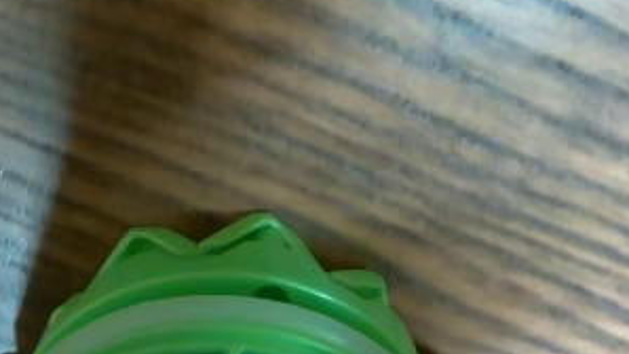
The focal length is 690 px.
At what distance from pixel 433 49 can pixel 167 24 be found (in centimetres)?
3.0

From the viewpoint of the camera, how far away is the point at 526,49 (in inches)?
3.15

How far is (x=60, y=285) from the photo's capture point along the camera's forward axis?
9.0 cm

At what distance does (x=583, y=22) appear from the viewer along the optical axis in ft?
0.260

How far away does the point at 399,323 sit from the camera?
92 millimetres

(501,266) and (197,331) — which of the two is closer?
(197,331)

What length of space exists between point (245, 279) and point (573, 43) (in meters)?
0.045

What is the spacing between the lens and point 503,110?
0.083 metres

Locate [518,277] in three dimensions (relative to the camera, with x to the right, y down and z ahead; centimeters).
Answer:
(2.6, 1.3, 9.3)

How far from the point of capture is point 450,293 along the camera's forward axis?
93 millimetres

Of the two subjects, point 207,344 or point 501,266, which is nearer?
point 207,344

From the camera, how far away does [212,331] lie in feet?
0.233

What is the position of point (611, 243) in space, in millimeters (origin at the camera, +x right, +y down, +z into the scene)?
(37, 8, 91)

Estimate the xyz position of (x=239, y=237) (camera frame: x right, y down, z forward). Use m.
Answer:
(-0.009, 0.007, 0.085)

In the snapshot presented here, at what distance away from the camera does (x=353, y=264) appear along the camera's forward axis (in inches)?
3.57

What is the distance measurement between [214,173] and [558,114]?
0.041 m

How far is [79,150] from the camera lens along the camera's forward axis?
0.082 metres

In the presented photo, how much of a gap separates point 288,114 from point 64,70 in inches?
1.06
